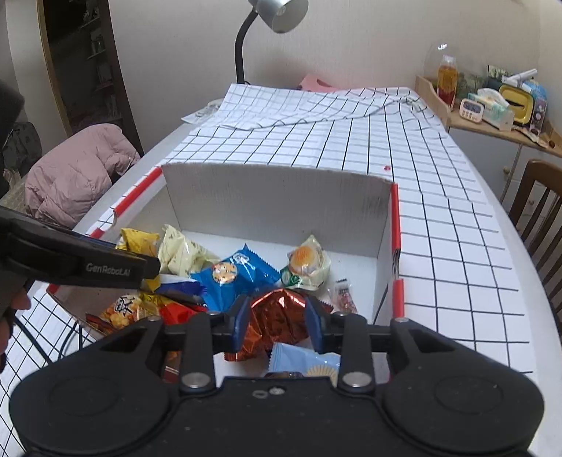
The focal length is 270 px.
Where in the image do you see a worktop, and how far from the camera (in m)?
[466,244], 0.318 m

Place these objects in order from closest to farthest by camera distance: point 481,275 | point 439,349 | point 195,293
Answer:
point 439,349 → point 195,293 → point 481,275

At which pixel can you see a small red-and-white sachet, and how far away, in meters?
(344, 294), 0.268 meters

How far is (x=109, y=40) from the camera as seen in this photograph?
1.777 metres

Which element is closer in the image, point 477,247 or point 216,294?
point 216,294

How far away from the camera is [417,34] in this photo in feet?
2.322

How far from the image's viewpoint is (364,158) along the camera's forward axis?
510 millimetres

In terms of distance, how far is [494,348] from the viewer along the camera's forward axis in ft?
0.664

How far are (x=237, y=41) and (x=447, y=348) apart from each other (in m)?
0.931

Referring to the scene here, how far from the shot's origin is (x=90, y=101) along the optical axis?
100.09 inches

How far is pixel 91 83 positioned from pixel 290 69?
308.5 centimetres

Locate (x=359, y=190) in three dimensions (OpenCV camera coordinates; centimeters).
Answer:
(8.0, -3.9, 26.7)

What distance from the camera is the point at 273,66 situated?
914 mm

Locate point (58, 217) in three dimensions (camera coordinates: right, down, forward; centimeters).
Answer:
(-81.6, -4.9, 75.7)

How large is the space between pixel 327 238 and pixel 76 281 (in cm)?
26.6

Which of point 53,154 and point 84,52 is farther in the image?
point 84,52

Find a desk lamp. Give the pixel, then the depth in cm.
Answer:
(272,14), 56.0 cm

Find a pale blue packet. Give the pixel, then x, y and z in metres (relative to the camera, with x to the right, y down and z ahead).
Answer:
[305,361], at (0.020, 0.106, 0.199)

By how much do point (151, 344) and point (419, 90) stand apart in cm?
103.4

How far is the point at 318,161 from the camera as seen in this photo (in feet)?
1.667

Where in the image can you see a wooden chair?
(547, 222)

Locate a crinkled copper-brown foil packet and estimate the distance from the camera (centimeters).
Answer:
(279,318), 21.5 centimeters

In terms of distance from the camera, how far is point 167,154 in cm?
60.6
